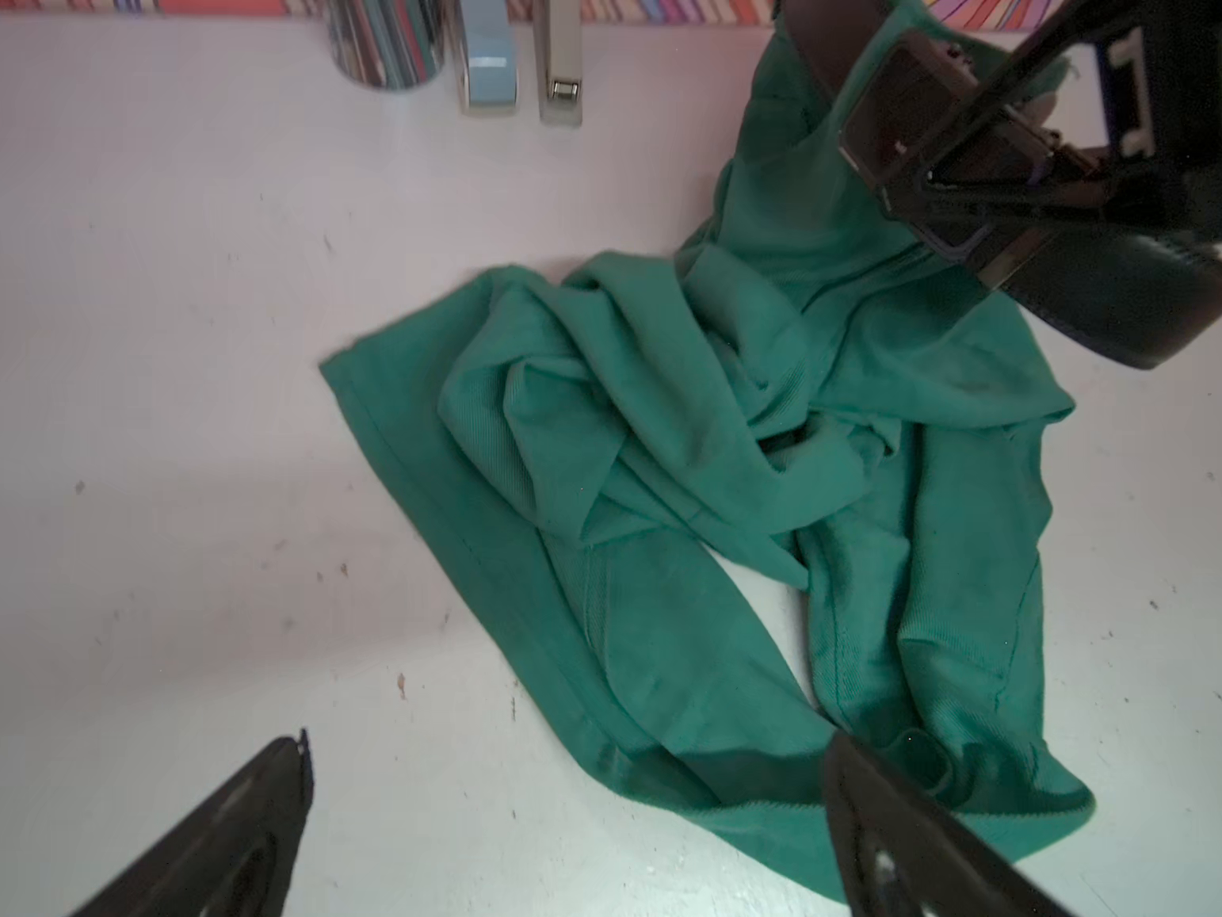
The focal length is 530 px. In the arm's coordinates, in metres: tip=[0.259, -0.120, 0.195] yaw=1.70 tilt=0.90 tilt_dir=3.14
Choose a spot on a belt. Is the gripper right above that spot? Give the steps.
Belt: at (1132, 297)
Going straight down, the gripper lands at: (502, 742)
Gap right in the picture ~ 0.179 m
Gap up in the picture ~ 0.119 m
Picture right, in the arm's axes = (cos(yaw), sin(yaw)) = (cos(1.70), sin(1.70)) = (-0.129, 0.992)
Picture up, in the arm's axes = (-sin(yaw), cos(yaw)) = (-0.992, -0.129)
Move = gap right * picture right + gap up * picture up = 0.179 * (-0.129, 0.992) + 0.119 * (-0.992, -0.129) = (-0.141, 0.162) m
New position = tip + move = (0.259, -0.120) + (-0.141, 0.162) = (0.118, 0.042) m
Length of the move = sqrt((-0.141)**2 + 0.162**2) = 0.215 m
Lined up (within 0.02 m)? 0.215 >= 0.02, so no
